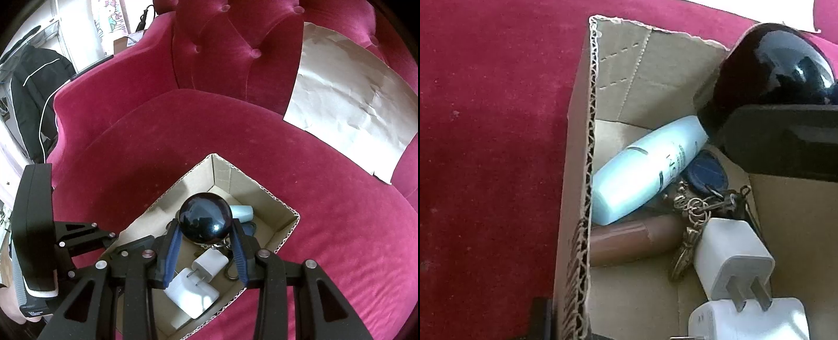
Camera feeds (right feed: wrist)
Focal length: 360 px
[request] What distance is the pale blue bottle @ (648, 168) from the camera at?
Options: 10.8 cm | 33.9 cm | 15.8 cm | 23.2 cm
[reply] 15.8 cm
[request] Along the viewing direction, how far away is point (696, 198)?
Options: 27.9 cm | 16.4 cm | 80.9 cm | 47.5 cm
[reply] 16.4 cm
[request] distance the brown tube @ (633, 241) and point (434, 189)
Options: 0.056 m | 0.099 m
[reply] 0.099 m
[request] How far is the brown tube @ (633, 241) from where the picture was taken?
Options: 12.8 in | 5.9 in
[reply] 5.9 in
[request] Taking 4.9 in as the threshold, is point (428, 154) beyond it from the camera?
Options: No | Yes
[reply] Yes
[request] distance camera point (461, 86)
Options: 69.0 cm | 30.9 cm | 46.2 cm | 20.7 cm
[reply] 20.7 cm
